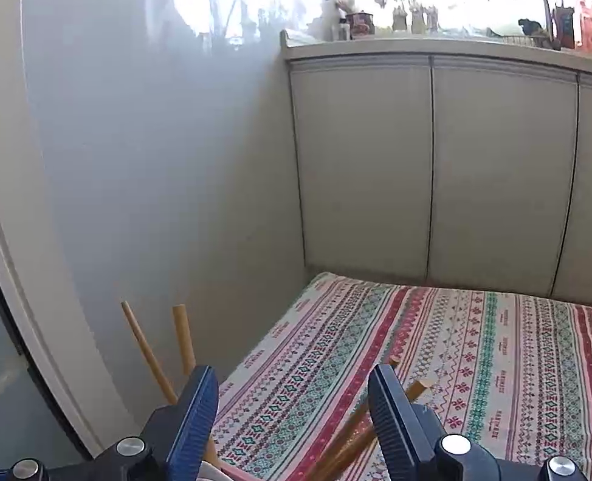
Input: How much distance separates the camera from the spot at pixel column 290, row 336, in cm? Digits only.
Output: 50.9
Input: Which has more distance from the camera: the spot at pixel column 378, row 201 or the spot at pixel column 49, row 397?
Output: spot at pixel column 378, row 201
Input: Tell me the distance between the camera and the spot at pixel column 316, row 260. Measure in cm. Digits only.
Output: 122.9
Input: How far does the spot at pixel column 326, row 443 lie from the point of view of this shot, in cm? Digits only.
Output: 34.0
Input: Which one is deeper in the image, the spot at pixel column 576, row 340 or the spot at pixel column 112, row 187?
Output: spot at pixel column 112, row 187
